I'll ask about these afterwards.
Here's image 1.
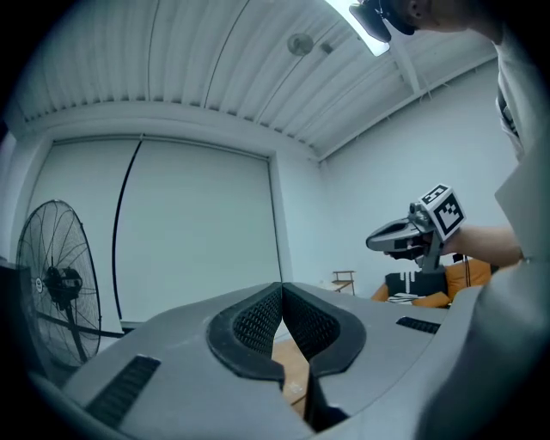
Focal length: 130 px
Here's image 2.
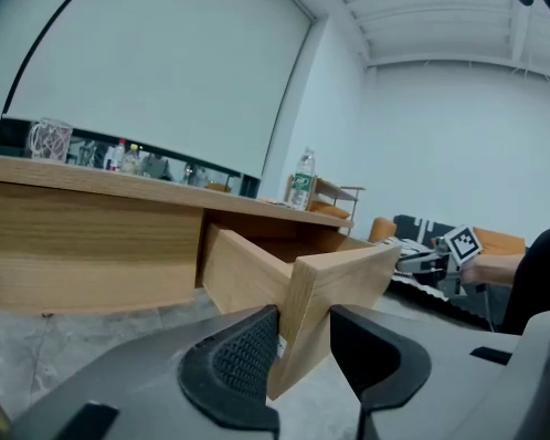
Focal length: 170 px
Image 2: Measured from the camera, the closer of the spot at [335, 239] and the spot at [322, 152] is the spot at [335, 239].
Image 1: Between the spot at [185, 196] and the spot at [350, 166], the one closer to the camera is the spot at [185, 196].
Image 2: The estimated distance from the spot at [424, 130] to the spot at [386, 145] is 0.47 m.
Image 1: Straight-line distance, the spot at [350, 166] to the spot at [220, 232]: 2.10 m.
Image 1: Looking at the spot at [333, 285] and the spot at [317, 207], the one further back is the spot at [317, 207].
